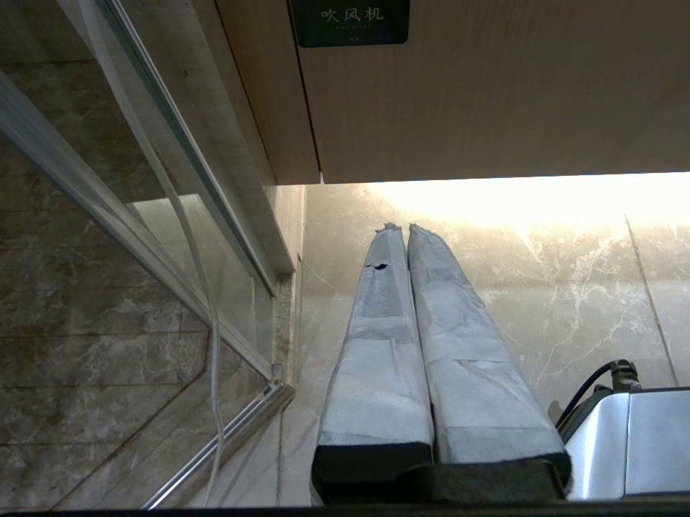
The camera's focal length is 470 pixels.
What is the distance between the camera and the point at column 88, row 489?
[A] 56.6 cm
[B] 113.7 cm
[A] 56.6 cm
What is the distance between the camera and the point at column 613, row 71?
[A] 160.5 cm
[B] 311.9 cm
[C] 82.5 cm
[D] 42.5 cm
[D] 42.5 cm
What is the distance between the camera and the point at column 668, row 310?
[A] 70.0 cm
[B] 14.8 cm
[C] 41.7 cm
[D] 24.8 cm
[A] 70.0 cm
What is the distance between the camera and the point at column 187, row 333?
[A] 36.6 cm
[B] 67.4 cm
[B] 67.4 cm
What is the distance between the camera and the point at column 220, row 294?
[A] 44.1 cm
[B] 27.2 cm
[A] 44.1 cm
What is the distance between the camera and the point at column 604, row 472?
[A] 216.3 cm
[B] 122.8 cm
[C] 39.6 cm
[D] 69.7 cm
[C] 39.6 cm
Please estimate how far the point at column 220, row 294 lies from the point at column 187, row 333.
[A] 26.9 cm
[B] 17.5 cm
[A] 26.9 cm
